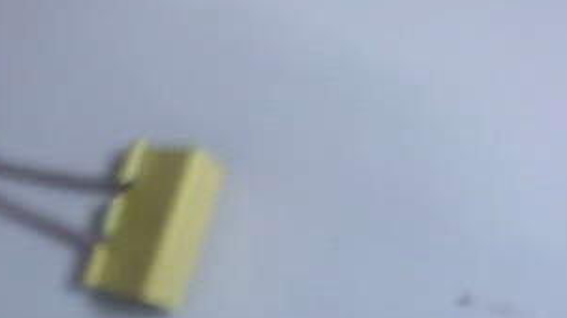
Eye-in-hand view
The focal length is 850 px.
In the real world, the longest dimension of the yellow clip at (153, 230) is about 25 millimeters.
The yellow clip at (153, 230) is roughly 16 millimeters across.
